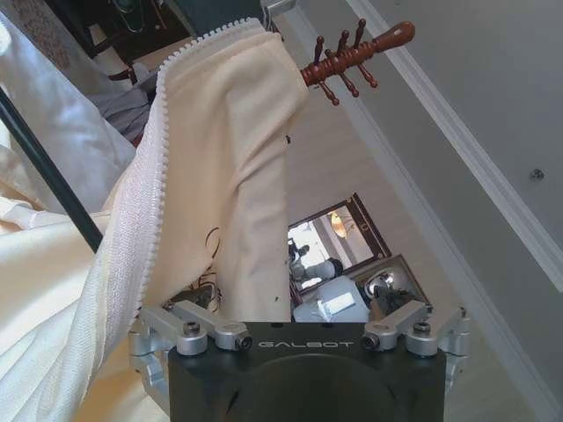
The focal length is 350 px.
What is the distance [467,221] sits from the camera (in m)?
2.98

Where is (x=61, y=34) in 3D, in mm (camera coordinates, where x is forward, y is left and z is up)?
(2740, 1747, 1448)

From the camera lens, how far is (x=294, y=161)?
12.470 ft

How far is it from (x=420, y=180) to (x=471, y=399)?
6.682 ft

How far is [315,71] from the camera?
137.8cm

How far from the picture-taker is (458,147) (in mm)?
2677

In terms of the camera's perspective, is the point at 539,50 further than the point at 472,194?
No

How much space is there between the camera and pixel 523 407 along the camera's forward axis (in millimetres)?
2910

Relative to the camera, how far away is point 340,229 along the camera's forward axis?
351.0cm

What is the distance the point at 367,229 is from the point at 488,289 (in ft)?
4.01

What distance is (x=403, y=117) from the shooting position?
3.22 meters

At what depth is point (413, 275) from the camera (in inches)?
131.50

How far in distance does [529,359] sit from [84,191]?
3755 mm

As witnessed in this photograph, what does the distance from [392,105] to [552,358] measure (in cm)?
252.4

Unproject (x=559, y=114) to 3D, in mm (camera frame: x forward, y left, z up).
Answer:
(1919, -1594, 560)

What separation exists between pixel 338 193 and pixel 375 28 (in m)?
1.59

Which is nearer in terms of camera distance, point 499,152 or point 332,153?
point 499,152

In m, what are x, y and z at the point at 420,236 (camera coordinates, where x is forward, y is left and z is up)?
(3.473, -1.449, -0.229)

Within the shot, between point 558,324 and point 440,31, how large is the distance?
7.594 feet

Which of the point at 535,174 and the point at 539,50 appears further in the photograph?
the point at 535,174

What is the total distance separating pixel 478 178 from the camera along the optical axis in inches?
101.85

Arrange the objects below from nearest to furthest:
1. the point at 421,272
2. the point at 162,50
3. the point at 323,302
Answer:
the point at 323,302, the point at 421,272, the point at 162,50

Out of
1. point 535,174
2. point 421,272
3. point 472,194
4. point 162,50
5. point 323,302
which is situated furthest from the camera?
point 162,50
